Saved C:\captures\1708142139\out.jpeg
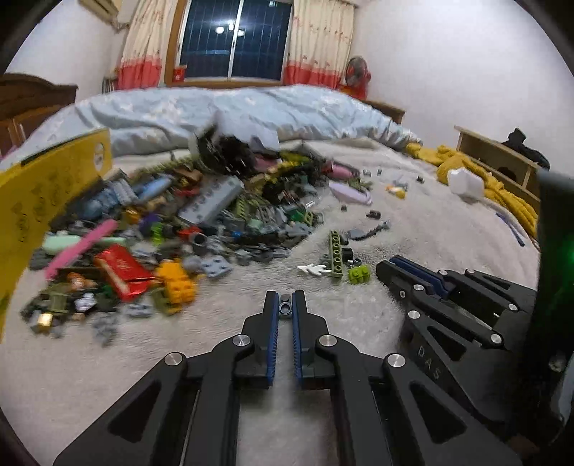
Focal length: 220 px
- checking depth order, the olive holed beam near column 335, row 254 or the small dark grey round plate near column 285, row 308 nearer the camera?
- The small dark grey round plate.
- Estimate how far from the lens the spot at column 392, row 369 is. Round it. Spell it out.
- Six centimetres.
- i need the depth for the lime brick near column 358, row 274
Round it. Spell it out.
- Fifteen centimetres.
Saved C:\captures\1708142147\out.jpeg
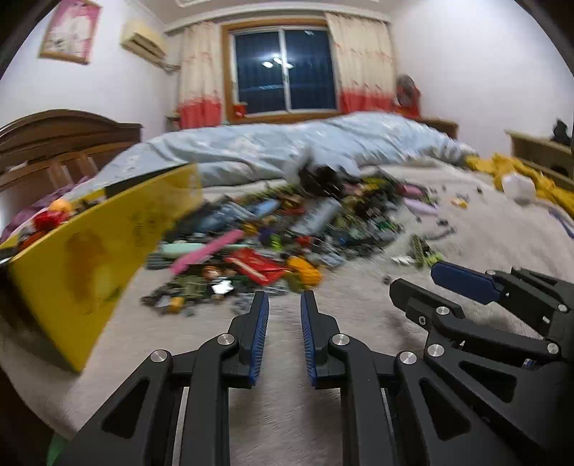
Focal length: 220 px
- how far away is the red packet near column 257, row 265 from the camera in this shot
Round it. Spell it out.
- Eighteen centimetres.
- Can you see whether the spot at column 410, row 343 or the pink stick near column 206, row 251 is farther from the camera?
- The pink stick near column 206, row 251.
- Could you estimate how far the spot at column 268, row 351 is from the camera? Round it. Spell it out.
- Twelve centimetres.
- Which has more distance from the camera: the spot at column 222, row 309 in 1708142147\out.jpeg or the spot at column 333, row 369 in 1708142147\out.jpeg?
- The spot at column 222, row 309 in 1708142147\out.jpeg.
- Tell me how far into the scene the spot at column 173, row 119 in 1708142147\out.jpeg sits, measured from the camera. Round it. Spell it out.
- Two hundred sixteen centimetres.
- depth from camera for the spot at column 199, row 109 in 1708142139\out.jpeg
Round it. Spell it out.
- Fifty-two centimetres.
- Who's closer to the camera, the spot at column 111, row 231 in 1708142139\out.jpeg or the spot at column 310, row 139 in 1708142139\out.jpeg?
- The spot at column 111, row 231 in 1708142139\out.jpeg.
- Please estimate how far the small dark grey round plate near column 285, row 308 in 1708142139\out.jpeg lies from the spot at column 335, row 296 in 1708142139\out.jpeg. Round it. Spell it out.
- Four centimetres.
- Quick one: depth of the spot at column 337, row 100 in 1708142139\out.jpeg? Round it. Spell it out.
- Seventy-four centimetres.
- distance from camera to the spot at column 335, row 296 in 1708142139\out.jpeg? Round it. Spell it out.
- Fourteen centimetres.
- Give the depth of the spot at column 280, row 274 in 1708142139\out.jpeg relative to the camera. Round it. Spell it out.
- Fifteen centimetres.
